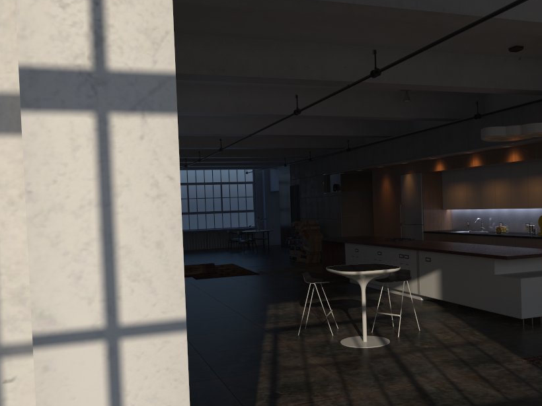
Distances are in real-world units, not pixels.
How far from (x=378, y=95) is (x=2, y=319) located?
10.6 metres

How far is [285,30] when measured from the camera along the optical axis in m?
7.46

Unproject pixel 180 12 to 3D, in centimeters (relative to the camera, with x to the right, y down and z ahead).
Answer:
(-101, -214, 675)

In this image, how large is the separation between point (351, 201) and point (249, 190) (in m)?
10.8

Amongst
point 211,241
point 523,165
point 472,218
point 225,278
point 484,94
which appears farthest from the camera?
point 211,241

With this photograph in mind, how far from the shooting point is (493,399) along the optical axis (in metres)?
4.92

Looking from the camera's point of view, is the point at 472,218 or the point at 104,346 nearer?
the point at 104,346

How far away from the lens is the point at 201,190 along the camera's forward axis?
26.8 metres

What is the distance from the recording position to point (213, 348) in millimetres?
7312

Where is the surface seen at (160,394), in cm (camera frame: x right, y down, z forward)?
(-31, 55, 167)

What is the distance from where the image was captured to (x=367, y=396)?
5178 mm

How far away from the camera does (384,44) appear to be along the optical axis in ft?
26.9

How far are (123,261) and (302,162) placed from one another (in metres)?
18.5

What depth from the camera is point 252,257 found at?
2098 centimetres

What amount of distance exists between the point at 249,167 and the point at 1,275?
949 inches

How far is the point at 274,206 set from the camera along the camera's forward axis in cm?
2730

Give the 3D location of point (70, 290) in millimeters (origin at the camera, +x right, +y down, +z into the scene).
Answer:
(-538, 235, 1605)

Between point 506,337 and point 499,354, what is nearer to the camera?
point 499,354

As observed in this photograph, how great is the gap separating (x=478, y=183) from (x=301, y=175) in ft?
27.5

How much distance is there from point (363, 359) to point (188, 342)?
2468 mm

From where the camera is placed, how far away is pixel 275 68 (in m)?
7.89

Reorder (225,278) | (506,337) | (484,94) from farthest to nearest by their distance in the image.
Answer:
(225,278), (484,94), (506,337)

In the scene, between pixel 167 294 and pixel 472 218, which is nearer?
pixel 167 294
